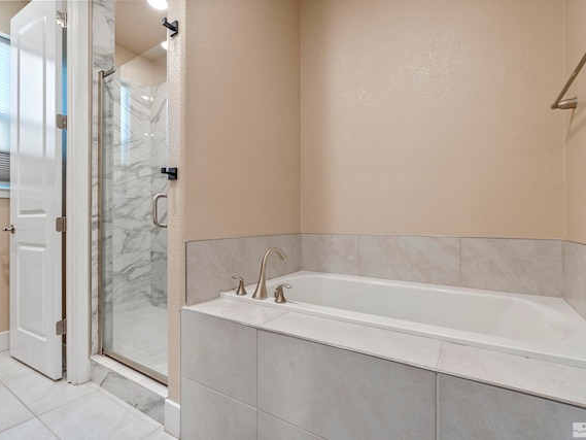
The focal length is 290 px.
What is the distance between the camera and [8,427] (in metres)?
1.37

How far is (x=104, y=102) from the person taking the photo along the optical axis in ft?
5.97

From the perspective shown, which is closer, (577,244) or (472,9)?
(577,244)

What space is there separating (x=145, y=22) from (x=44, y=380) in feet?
8.94

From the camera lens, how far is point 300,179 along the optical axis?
2046 mm

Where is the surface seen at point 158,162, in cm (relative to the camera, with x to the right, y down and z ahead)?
(-103, -44, 224)

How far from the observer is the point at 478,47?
56.2 inches

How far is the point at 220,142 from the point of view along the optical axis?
144cm

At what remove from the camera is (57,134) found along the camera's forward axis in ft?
5.71

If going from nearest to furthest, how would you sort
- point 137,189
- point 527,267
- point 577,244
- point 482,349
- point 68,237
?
1. point 482,349
2. point 577,244
3. point 527,267
4. point 68,237
5. point 137,189

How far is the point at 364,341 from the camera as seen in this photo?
34.9 inches

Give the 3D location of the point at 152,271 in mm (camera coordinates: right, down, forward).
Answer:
(-1030, 381, 2161)

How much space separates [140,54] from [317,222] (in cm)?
200

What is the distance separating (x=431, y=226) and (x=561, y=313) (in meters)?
0.66

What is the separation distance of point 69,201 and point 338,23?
2.00 metres

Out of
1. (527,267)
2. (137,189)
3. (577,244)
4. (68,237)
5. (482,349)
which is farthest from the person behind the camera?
(137,189)

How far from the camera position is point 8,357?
2.07 metres

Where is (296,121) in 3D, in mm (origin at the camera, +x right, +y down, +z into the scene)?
(27, -693, 1999)

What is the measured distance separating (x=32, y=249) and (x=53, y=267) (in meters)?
0.30

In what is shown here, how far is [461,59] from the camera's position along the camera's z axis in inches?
57.7

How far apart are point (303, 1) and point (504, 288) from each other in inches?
87.4

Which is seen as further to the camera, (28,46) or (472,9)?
(28,46)

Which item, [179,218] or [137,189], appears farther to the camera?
[137,189]
